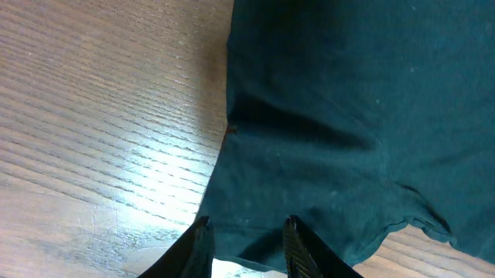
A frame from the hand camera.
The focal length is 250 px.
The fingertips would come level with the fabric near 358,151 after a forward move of 86 millimeters.
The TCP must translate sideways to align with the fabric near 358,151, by 78 millimeters to the right.
